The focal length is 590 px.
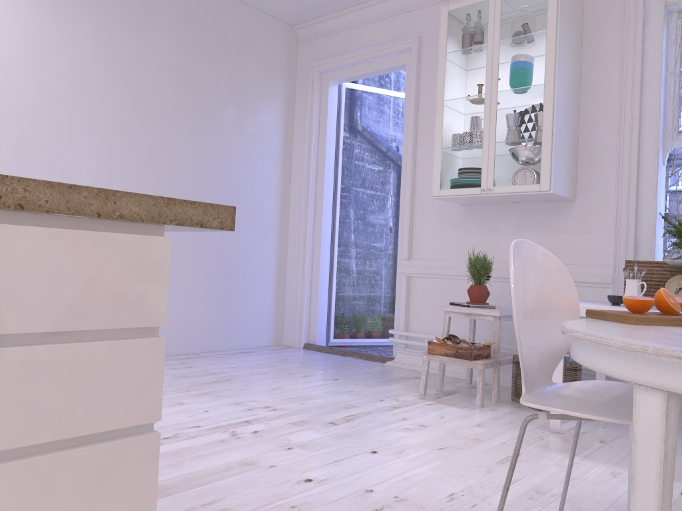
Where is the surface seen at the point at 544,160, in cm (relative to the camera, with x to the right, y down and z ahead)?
(120, -56, 348)

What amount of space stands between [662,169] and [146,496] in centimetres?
354

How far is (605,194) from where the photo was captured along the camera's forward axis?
143 inches

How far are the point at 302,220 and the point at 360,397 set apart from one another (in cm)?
225

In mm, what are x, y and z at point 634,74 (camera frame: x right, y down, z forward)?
(1763, -1087, 3549)

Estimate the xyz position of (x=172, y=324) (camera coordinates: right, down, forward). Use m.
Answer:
(-1.30, 0.53, 4.54)

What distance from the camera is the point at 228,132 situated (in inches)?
193

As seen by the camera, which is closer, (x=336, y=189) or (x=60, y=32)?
(x=60, y=32)

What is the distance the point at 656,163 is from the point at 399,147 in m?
2.59

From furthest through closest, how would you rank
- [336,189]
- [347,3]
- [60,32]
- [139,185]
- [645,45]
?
1. [336,189]
2. [347,3]
3. [139,185]
4. [60,32]
5. [645,45]

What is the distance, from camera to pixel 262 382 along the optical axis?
3679 mm

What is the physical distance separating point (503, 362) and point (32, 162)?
3.16 meters

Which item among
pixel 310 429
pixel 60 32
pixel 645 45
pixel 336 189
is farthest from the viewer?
pixel 336 189

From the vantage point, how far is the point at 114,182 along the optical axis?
13.6ft

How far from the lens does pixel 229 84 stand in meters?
4.89

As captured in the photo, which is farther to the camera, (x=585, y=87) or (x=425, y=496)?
(x=585, y=87)

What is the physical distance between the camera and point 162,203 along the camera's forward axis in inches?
37.8

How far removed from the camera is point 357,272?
5.48m

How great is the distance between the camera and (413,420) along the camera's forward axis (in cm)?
292

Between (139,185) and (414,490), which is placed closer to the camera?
(414,490)

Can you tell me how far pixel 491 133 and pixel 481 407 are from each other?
1.68 m

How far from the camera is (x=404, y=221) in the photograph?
15.0 feet

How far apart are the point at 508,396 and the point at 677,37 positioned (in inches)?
93.9
